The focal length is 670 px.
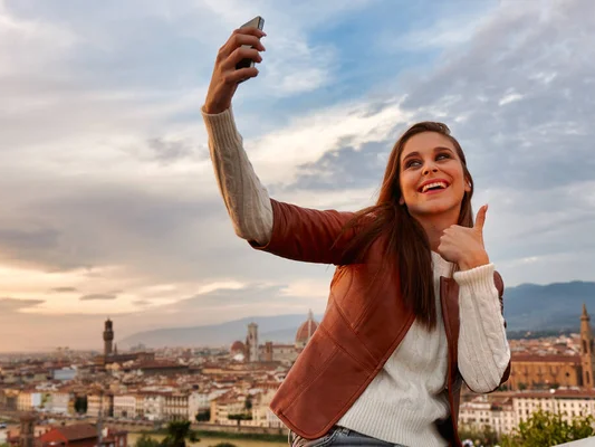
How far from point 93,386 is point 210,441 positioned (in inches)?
490

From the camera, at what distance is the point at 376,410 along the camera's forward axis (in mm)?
1046

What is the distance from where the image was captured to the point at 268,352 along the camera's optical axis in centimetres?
5608

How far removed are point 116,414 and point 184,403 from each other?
4.82 metres

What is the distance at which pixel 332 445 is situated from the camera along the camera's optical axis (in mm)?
1031

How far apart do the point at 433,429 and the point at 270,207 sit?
0.47 meters

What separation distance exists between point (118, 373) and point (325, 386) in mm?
53481

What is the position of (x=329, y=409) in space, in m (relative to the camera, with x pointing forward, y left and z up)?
(1.04, -0.05, -0.29)

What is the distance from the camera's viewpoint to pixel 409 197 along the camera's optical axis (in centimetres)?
123

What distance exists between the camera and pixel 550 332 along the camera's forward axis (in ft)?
218

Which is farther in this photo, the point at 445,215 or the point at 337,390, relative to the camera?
the point at 445,215

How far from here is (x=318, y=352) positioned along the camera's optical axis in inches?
42.7

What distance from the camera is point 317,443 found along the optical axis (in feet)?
3.37

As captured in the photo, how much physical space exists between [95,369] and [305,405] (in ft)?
198

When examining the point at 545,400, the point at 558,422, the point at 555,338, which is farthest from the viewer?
the point at 555,338

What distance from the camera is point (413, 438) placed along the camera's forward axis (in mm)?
1072

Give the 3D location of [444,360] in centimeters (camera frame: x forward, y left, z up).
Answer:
(112, -25, -23)

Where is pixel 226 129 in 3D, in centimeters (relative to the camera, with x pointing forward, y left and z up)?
(96, 10, 14)

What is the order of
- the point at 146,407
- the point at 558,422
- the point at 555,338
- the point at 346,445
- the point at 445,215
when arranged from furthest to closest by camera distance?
1. the point at 555,338
2. the point at 146,407
3. the point at 558,422
4. the point at 445,215
5. the point at 346,445

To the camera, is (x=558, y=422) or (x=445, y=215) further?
(x=558, y=422)

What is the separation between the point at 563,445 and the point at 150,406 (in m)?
39.5

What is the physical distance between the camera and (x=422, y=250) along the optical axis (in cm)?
114

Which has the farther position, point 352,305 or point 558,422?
point 558,422
